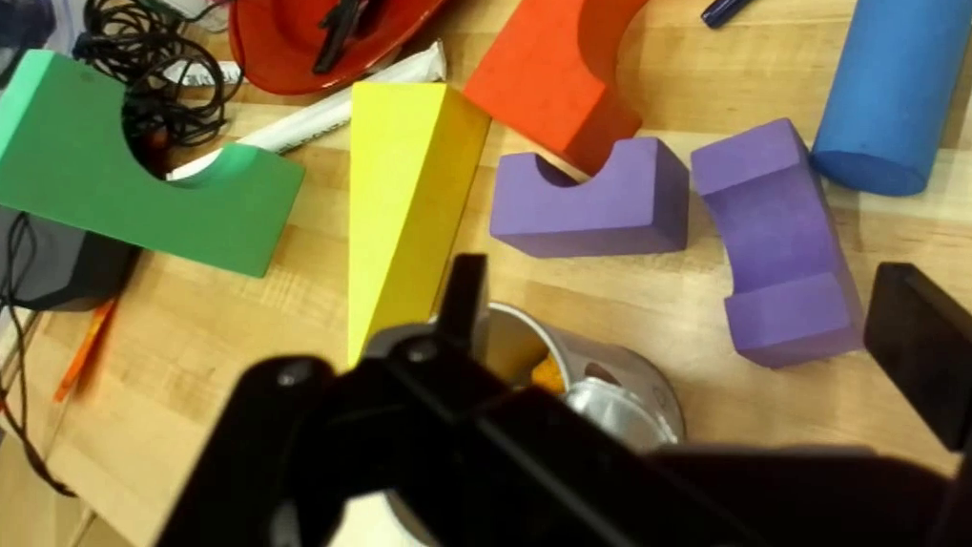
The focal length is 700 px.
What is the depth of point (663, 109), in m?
0.318
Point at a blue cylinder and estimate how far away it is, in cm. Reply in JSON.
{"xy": [905, 47], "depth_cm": 23.0}
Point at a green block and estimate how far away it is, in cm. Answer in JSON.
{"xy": [52, 166], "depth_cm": 33.7}
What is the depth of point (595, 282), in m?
0.308
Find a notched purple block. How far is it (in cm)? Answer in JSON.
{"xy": [795, 314], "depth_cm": 21.9}
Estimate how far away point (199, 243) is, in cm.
40.2
